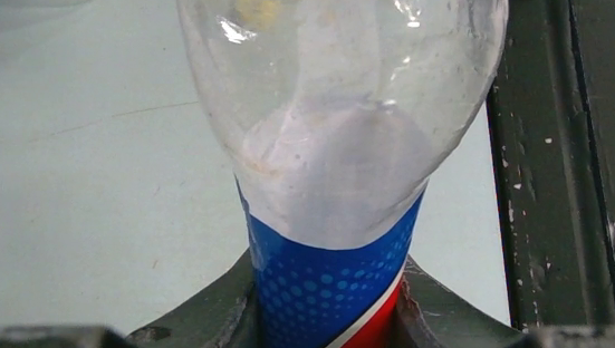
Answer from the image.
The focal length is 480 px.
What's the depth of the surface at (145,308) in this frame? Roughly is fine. around 34 centimeters
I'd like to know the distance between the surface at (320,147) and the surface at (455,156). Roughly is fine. around 28 centimeters
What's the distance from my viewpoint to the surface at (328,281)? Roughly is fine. around 8 centimeters
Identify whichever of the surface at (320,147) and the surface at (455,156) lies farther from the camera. the surface at (455,156)
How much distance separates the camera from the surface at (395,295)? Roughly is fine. around 9 centimeters
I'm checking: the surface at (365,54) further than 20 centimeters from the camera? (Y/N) N
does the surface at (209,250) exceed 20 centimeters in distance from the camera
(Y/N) Y
